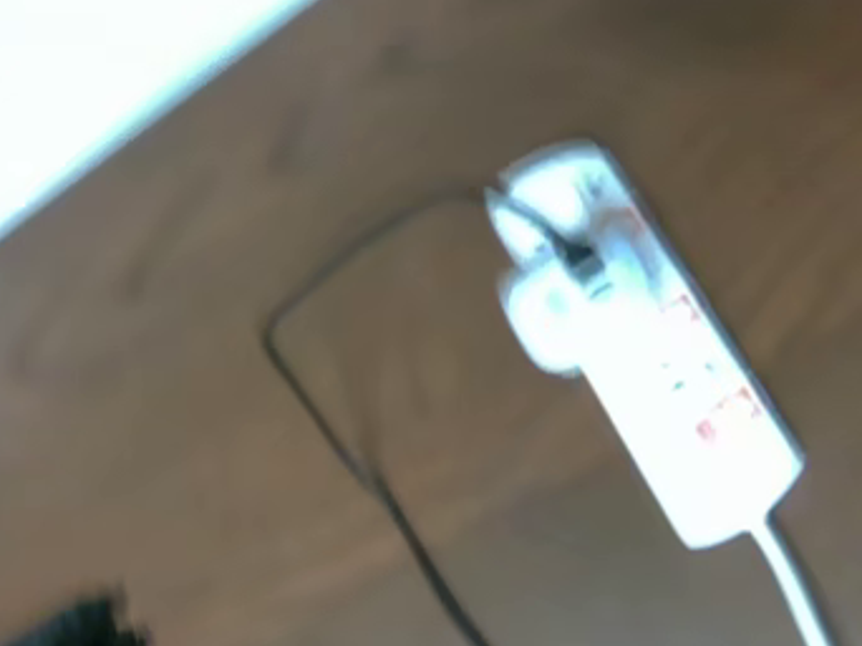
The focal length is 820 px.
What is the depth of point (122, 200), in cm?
56.2
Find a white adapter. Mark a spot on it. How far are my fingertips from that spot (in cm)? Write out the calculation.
Where the fingertips would meet: at (499, 635), depth: about 9.5 cm
White adapter: at (613, 321), depth: about 37.8 cm
Forward = object depth - fingertip depth = 37.8 - 9.5 = 28.3 cm
Right of the fingertips: about 5.2 cm
Down from the fingertips: about -4.1 cm
Total distance = sqrt(forward^2 + right^2 + down^2) = sqrt(28.3^2 + 5.2^2 + (-4.1)^2) = 29.1 cm
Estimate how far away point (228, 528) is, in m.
0.489
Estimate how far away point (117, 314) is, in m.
0.545
